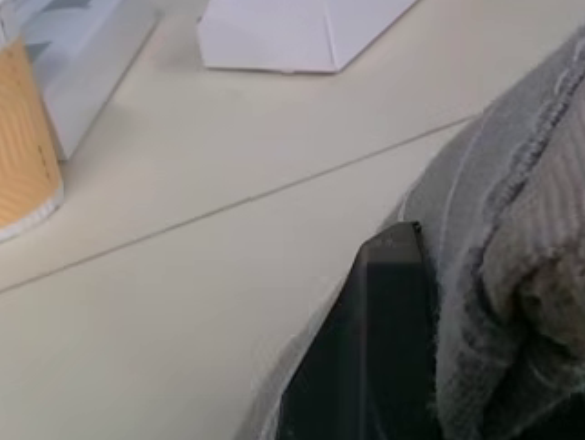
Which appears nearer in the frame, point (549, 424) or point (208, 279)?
point (549, 424)

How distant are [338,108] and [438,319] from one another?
266mm

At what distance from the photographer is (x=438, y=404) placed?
0.06m

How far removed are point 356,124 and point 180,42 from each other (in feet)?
0.56

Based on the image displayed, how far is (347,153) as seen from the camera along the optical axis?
0.961 feet

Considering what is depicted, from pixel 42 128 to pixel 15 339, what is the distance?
0.10m

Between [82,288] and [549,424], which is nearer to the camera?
[549,424]

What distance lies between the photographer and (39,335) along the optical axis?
23.6 cm

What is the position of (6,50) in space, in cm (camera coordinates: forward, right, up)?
(26.9, -10.3, 6.2)

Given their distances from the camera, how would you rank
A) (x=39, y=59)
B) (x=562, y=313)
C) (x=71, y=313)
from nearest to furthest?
(x=562, y=313) → (x=71, y=313) → (x=39, y=59)

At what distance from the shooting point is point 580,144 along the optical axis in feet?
0.19

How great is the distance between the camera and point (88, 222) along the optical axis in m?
0.29

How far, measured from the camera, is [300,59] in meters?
0.36

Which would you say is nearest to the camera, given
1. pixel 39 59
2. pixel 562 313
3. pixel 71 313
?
pixel 562 313

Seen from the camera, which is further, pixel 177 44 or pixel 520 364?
pixel 177 44

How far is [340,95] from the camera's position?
0.34 meters

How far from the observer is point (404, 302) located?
71 millimetres

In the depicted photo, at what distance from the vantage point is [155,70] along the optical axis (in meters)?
0.41

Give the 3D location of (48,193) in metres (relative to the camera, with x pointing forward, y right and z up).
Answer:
(0.300, -0.098, 0.011)

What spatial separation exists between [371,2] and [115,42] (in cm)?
14.2

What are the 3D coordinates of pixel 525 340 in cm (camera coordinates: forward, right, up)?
(6.0, 2.0, -1.0)

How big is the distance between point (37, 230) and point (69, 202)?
19 millimetres

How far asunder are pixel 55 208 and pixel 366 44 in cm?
17.7
